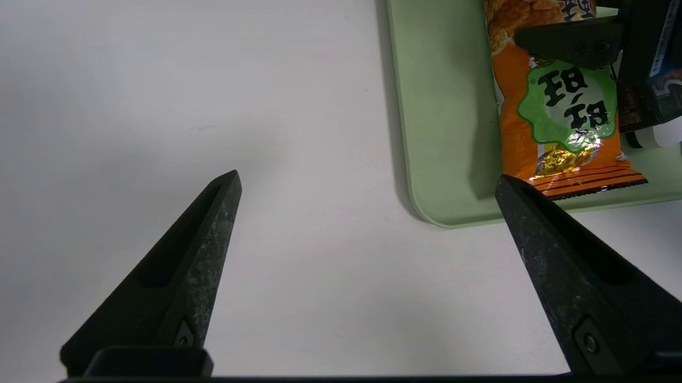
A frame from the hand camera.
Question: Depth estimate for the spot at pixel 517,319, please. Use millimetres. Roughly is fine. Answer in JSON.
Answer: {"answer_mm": 294}

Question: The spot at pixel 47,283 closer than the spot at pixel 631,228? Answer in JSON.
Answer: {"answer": true}

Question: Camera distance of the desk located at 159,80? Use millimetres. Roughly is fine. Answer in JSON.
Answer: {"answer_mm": 246}

